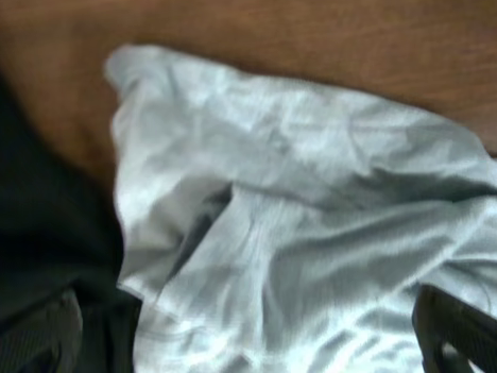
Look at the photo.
distance, fingertips to the cloth seen at (310, 198) ... 3.7 in
